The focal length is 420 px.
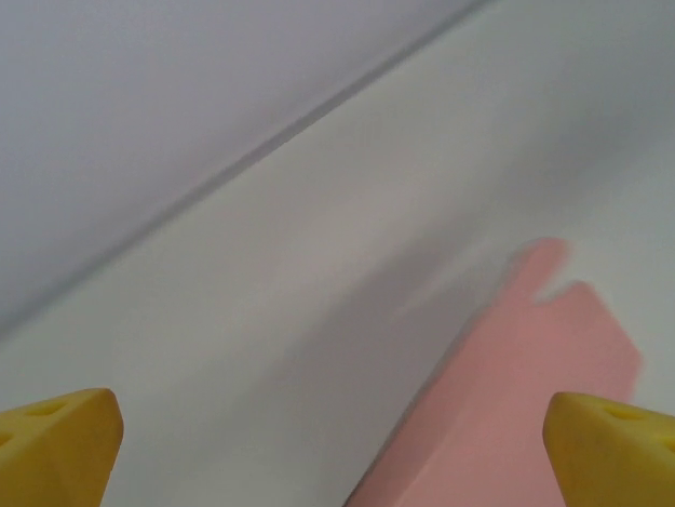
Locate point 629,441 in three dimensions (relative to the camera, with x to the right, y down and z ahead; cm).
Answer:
(4.8, 3.1, 7.0)

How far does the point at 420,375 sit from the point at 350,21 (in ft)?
1.42

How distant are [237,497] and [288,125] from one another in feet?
1.39

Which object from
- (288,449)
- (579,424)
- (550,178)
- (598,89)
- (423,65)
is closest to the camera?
(579,424)

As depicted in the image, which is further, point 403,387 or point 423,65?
point 423,65

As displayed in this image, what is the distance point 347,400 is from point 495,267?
17.0 centimetres

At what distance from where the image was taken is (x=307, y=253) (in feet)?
1.40

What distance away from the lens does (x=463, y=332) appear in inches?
13.57

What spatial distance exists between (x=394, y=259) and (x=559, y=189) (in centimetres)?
16.9

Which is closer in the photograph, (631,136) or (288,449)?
(288,449)

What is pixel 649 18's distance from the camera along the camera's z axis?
50.0 cm

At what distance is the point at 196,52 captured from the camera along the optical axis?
0.43m

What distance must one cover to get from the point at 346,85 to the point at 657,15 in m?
0.38

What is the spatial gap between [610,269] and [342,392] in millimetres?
240

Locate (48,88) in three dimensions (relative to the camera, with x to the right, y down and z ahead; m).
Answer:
(-0.260, -0.148, 0.374)

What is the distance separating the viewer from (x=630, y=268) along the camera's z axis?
342 mm

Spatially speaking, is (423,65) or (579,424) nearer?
(579,424)

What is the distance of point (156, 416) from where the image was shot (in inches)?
14.29

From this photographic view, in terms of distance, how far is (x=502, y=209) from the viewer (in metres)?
0.40

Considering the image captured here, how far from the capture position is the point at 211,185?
52.2cm

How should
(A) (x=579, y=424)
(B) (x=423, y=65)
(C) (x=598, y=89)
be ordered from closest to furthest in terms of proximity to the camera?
(A) (x=579, y=424)
(C) (x=598, y=89)
(B) (x=423, y=65)

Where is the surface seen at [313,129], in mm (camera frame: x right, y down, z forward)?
(-30, -155, 530)

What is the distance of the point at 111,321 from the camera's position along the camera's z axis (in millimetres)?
433
